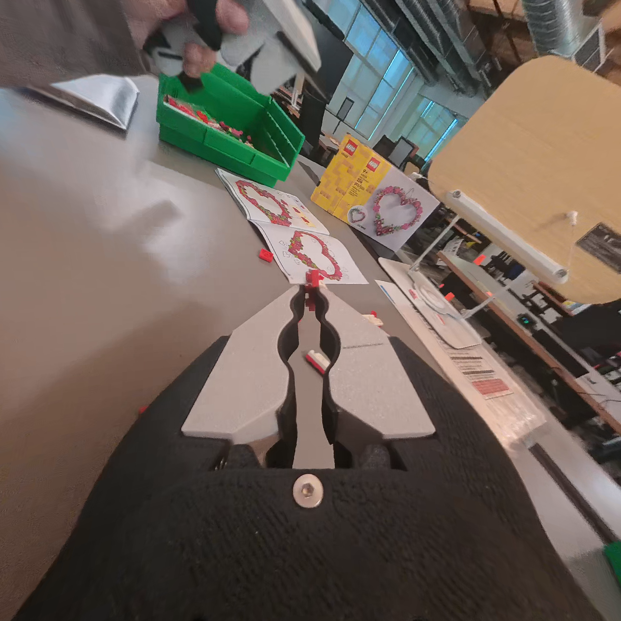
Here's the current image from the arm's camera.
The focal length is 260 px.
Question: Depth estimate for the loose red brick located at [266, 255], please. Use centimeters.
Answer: about 31.4 cm

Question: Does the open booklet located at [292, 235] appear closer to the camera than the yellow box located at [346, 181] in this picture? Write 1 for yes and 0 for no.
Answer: 1

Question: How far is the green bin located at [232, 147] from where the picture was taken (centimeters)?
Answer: about 40.1 cm

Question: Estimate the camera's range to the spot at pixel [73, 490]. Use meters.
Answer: about 0.109 m

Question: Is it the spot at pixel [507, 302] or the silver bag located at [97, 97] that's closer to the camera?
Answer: the silver bag located at [97, 97]

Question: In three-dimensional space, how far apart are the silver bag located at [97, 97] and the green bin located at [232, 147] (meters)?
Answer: about 0.170 m

